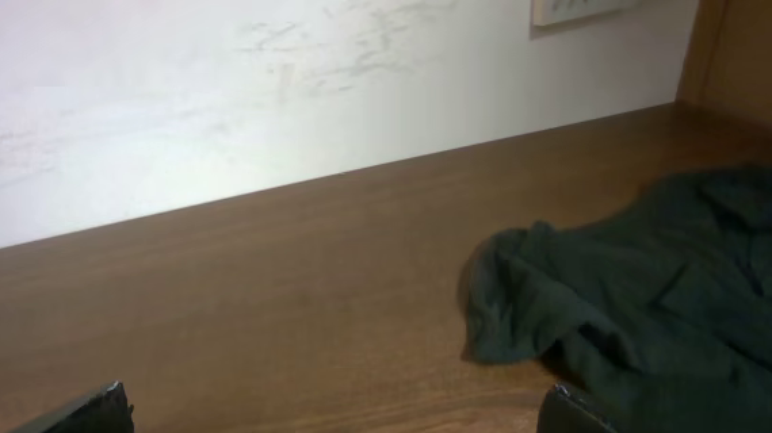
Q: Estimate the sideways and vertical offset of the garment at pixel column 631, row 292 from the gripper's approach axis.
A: 0.224m right, 0.102m down.
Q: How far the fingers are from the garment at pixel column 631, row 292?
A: 0.327m.
